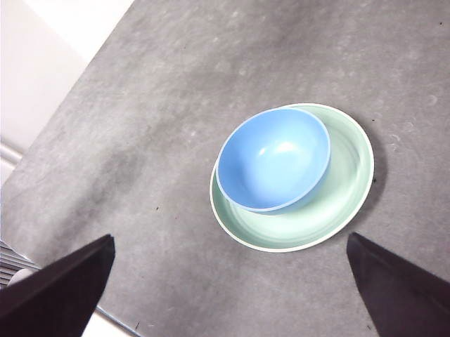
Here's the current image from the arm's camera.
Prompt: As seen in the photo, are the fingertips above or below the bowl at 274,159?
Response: below

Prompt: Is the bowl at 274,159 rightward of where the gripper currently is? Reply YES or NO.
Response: YES

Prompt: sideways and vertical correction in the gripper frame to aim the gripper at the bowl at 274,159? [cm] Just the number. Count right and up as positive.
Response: 5.8, -7.0

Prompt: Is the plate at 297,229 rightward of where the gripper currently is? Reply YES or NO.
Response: YES

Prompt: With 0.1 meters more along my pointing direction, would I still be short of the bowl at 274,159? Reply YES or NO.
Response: YES

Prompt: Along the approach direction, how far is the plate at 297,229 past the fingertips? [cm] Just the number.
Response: 20.4

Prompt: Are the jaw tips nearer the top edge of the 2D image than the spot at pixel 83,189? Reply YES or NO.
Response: NO

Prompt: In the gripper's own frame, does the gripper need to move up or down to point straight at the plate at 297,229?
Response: down

